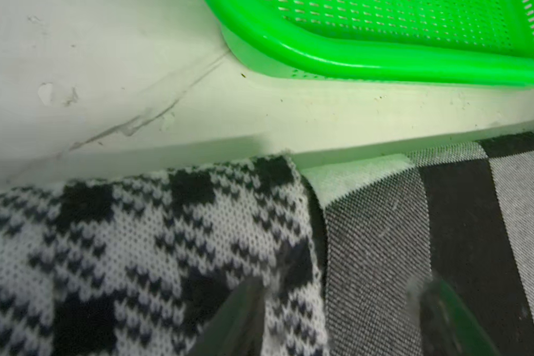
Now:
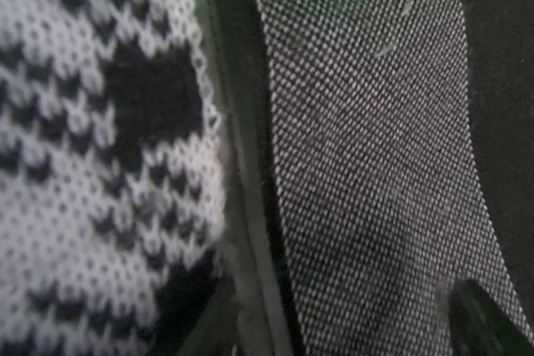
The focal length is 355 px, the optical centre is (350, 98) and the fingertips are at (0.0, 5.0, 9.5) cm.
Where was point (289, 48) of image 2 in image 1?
[338, 237]
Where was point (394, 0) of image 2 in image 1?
[388, 201]
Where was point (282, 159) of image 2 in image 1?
[329, 296]
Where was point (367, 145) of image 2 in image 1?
[372, 285]
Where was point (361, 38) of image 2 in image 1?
[371, 227]
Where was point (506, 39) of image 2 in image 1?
[454, 212]
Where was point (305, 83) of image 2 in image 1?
[344, 255]
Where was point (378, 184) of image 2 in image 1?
[377, 308]
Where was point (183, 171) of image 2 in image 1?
[304, 302]
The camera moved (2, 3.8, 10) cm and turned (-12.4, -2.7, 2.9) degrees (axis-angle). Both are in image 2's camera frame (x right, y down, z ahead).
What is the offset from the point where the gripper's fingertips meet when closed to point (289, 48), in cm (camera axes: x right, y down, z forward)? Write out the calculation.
In image 1: (338, 237)
Lens distortion: small, but non-square pixels can throw off triangulation
Depth ≈ 9.8 cm
Right of the camera = (x − centre x) × depth / focal length = (289 − 350) × 9.8 / 355 = -1.7 cm
Down from the camera = (y − centre y) × depth / focal length = (48 − 98) × 9.8 / 355 = -1.4 cm
From the fingertips = (right, down, depth) − fingertips = (-1.7, -1.4, 9.8) − (0.0, 5.0, 9.5) = (-1.7, -6.4, 0.3) cm
Between the fingers? no
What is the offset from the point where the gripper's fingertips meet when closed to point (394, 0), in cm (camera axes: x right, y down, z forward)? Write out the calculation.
In image 1: (388, 201)
Lens distortion: small, but non-square pixels can throw off triangulation
Depth ≈ 11.5 cm
Right of the camera ≈ 1.4 cm
Down from the camera ≈ -3.0 cm
From the fingertips = (right, down, depth) − fingertips = (1.4, -3.0, 11.5) − (0.0, 5.0, 9.5) = (1.4, -8.0, 2.0) cm
Between the fingers? no
